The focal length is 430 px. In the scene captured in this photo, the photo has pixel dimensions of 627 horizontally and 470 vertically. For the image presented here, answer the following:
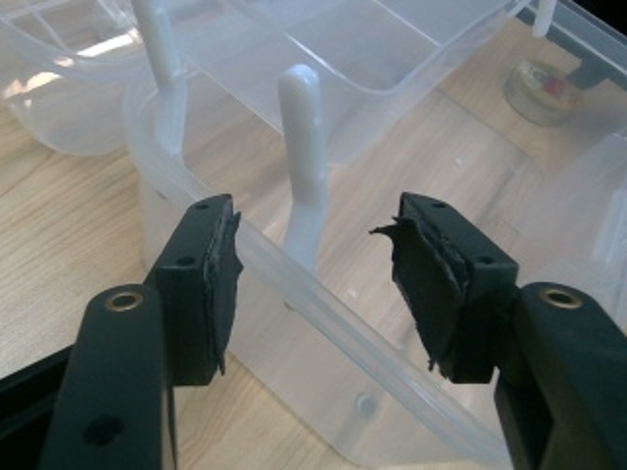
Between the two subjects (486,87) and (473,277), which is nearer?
(473,277)

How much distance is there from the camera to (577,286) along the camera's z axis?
0.201m

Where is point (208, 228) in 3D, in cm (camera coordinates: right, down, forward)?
(-2.3, -0.1, 9.1)

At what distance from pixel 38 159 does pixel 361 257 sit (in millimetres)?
198

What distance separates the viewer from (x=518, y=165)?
1.215 feet

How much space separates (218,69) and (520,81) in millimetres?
347

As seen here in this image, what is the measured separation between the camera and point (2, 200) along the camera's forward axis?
0.698ft

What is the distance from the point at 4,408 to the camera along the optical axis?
0.061 m

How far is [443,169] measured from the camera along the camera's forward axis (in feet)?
1.101

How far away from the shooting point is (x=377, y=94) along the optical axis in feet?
0.339

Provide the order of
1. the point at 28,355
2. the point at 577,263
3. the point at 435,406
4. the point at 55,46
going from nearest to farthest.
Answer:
the point at 435,406
the point at 28,355
the point at 577,263
the point at 55,46

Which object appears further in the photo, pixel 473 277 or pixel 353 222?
pixel 353 222

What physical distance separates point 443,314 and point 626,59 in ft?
1.058

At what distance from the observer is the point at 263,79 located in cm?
11.7

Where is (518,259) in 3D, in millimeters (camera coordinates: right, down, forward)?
(144, 17, 309)

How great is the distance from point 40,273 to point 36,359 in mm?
43

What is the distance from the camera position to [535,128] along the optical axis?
1.350 feet

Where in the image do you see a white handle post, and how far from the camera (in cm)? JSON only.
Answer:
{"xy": [302, 147], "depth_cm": 11.3}
